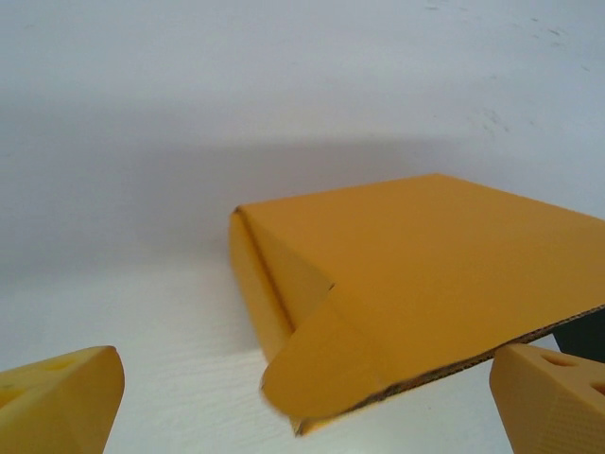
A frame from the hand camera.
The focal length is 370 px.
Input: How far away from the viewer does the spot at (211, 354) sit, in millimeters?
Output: It's about 203mm away.
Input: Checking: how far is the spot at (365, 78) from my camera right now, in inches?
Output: 11.2in from the camera.
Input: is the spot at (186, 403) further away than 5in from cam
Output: yep
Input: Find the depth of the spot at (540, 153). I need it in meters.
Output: It's about 0.333m away.
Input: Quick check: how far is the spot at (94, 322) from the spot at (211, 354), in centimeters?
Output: It comes to 6.2cm.
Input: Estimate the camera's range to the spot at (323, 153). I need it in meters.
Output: Approximately 0.256m.
